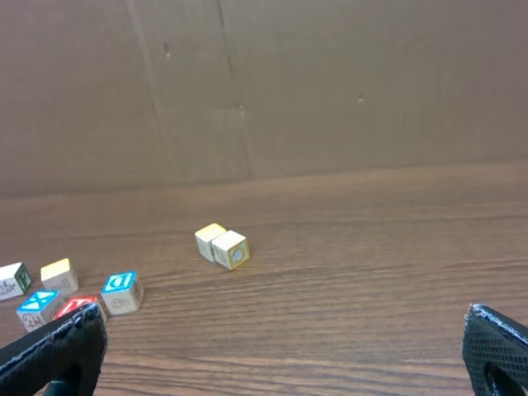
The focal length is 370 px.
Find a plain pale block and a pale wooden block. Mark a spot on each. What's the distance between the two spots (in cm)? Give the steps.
Plain pale block: pixel (8, 280), depth ~ 43.4 cm
Pale wooden block: pixel (230, 245), depth ~ 42.4 cm
Offset across the image ~ 26.8 cm
Depth offset = 43.4 - 42.4 = 1.0 cm
Straight-line distance = sqrt(offset across the image**2 + depth offset**2) = sqrt(26.8**2 + 1.0**2) = 26.8 cm
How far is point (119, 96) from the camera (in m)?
0.64
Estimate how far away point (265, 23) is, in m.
0.55
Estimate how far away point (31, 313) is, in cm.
36.9
